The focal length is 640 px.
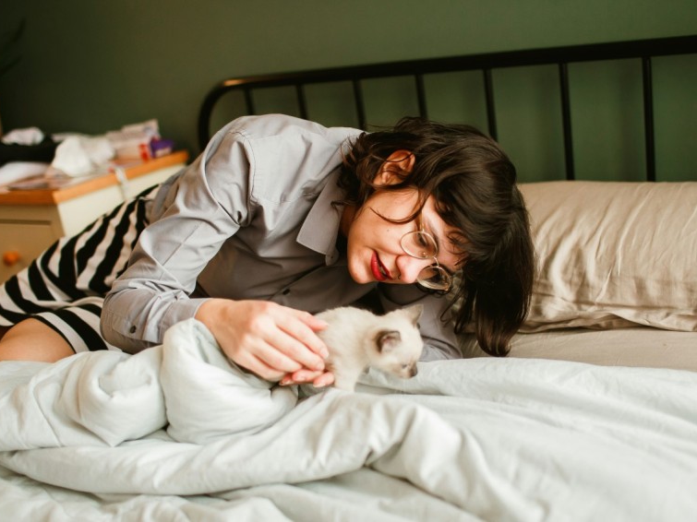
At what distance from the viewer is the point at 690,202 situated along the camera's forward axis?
1271 millimetres

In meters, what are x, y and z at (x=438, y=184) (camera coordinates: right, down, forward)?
(0.15, -0.13, 1.06)

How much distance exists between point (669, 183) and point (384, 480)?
0.96 metres

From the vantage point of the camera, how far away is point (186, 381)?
2.81 ft

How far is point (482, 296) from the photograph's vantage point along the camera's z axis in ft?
4.17

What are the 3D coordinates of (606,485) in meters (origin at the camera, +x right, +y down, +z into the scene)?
(0.29, 0.25, 0.71)

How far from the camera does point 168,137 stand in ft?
8.13

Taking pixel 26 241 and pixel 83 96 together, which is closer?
pixel 26 241

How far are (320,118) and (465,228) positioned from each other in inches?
45.1

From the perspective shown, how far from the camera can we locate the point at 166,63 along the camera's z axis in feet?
7.73

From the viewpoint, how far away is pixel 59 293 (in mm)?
1591

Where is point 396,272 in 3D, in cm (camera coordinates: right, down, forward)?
(8, 2, 107)

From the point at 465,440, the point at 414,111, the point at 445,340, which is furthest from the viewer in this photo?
the point at 414,111

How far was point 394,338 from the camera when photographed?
0.94 m

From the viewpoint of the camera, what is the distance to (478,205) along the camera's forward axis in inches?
41.9

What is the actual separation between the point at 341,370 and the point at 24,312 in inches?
38.3

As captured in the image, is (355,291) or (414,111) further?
(414,111)

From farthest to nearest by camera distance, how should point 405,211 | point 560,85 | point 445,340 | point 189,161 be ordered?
point 189,161 > point 560,85 > point 445,340 > point 405,211

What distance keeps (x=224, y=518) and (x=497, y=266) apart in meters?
0.67

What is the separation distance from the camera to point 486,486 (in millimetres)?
720

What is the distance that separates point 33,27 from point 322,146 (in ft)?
6.43

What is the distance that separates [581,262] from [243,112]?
139 centimetres

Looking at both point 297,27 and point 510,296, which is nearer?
point 510,296
